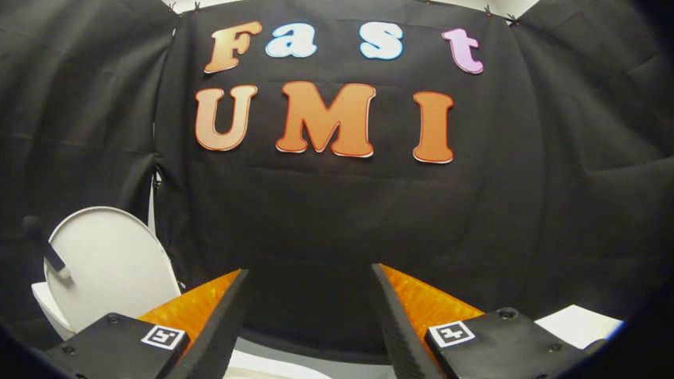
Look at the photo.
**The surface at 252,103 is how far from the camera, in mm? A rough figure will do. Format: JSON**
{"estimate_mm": 1008}

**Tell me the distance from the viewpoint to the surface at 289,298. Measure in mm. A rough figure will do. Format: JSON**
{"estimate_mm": 1042}

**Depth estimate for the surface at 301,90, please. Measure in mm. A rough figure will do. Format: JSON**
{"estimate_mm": 974}

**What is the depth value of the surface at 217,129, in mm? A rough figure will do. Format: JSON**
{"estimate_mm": 1050}

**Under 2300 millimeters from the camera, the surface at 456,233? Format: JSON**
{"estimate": true}

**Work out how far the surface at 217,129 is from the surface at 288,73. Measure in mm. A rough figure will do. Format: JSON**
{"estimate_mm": 434}

